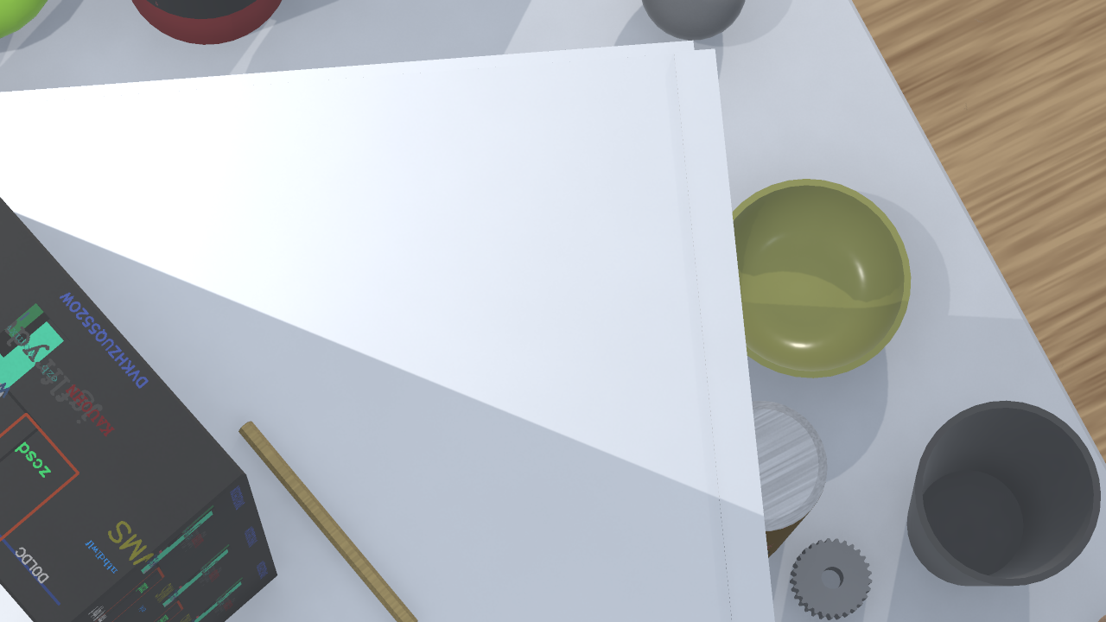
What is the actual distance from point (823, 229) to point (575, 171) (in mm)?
426

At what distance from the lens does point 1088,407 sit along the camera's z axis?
7.790ft

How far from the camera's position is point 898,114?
4.812ft

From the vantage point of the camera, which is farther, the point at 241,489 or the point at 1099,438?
the point at 1099,438

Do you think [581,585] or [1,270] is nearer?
[1,270]

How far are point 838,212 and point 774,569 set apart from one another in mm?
162

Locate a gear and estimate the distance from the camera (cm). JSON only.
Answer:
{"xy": [847, 573], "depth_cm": 141.2}

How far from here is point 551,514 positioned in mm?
1015

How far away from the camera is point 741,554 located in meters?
1.015

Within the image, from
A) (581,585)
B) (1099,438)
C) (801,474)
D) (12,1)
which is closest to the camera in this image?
(581,585)

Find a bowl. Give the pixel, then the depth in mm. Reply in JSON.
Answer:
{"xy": [818, 277], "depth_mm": 1445}

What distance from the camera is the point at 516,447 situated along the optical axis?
1019 millimetres

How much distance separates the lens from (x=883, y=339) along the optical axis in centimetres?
141.9

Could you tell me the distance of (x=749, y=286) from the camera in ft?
4.733

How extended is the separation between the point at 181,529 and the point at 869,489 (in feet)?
2.200

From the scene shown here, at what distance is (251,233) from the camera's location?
1029 millimetres

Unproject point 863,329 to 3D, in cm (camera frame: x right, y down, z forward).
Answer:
(13.8, 0.8, 143.6)

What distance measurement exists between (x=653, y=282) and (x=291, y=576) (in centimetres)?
14.8

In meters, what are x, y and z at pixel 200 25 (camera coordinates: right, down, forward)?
(-0.155, -0.126, 1.429)
